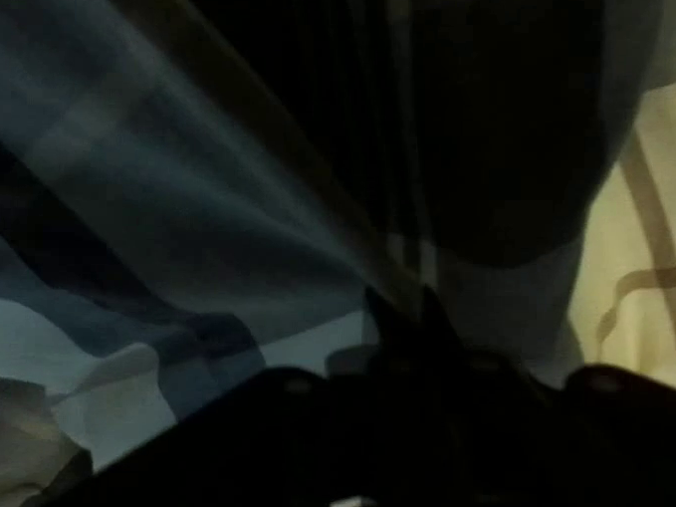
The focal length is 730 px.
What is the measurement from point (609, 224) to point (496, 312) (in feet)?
0.30

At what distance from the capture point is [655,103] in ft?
0.85

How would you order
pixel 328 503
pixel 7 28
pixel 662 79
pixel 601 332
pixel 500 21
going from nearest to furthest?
pixel 328 503 < pixel 7 28 < pixel 500 21 < pixel 662 79 < pixel 601 332

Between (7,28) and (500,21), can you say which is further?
(500,21)

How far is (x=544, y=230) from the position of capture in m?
0.20

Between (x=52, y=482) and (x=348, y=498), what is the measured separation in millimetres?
226

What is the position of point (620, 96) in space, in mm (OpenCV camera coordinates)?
(73, -41, 198)

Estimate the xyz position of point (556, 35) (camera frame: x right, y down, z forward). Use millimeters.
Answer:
(53, -54, 185)

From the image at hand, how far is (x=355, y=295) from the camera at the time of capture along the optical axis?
0.17m

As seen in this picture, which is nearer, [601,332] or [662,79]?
[662,79]

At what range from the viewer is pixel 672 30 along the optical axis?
0.832ft

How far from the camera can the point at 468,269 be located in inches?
8.01

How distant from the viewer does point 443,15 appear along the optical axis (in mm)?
177

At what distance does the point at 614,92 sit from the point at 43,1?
0.468 ft

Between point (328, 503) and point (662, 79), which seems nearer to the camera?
point (328, 503)

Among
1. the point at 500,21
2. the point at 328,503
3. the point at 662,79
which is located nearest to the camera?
the point at 328,503

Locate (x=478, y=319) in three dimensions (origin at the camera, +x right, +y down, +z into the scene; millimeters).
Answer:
(39, 19, 213)

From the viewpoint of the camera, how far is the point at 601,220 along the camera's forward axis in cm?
27.6

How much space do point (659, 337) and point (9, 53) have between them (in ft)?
0.85

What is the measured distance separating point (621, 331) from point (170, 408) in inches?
7.45

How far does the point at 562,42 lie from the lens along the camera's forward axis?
186 millimetres

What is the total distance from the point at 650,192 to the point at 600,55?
0.10m

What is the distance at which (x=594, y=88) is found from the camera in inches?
7.60
